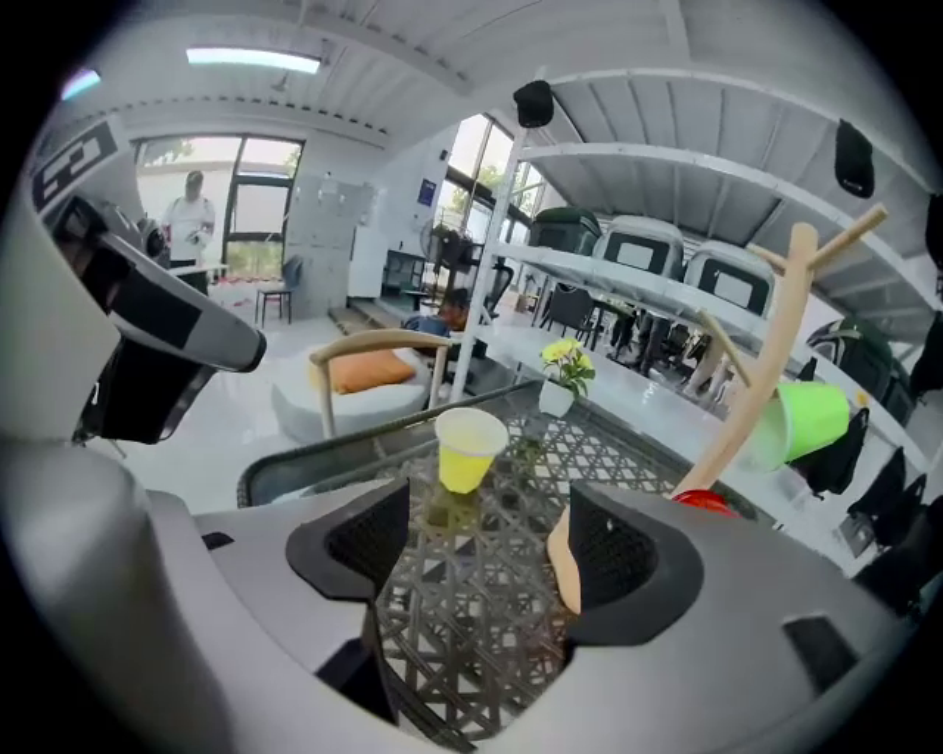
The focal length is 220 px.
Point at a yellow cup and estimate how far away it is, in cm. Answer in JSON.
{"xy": [469, 436], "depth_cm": 21.7}
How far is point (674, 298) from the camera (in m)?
0.469
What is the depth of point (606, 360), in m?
1.121
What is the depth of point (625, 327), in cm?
336.0
